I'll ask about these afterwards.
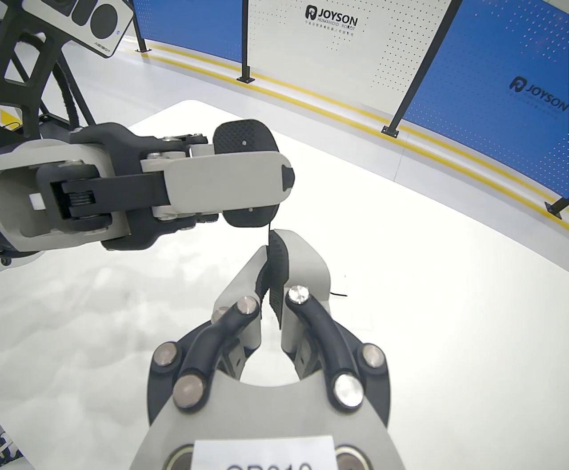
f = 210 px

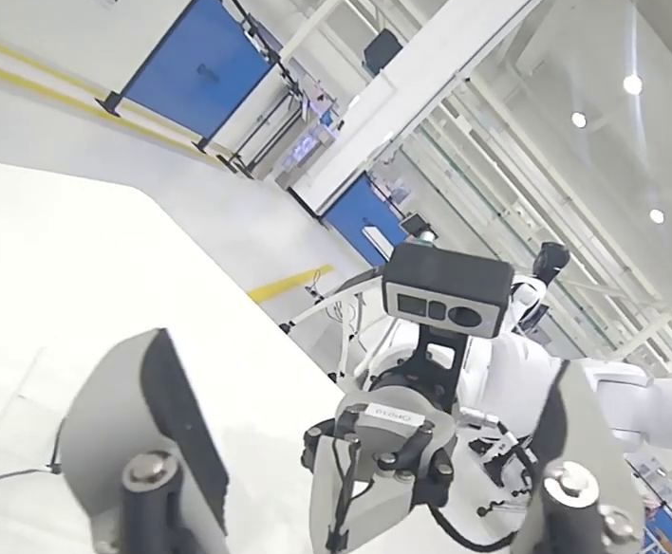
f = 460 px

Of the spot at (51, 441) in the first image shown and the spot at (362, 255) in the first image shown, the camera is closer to the spot at (51, 441) in the first image shown.
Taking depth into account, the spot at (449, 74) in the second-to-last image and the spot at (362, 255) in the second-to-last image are 1837 mm apart.
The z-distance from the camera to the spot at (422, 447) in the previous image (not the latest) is 195 mm.
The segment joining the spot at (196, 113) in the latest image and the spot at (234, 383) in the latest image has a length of 3875 mm.
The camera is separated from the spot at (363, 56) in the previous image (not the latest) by 1435 mm.
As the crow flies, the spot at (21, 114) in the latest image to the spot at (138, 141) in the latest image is 1025 mm.
